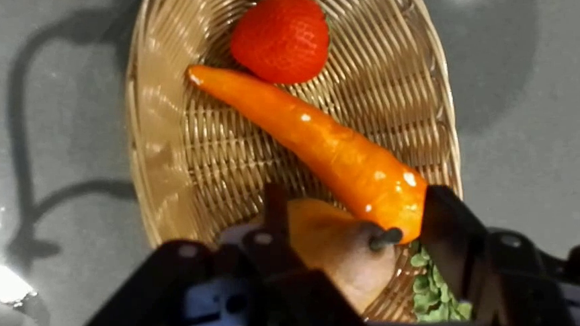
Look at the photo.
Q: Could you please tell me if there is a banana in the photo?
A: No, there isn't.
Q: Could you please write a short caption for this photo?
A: A robot gripper reaches over a wicker basket of fruit and vegetables.
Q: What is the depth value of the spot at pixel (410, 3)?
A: ~24.2 cm
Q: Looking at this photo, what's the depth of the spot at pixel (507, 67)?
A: ~34.5 cm
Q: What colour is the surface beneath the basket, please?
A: The surface beneath the basket is grey.
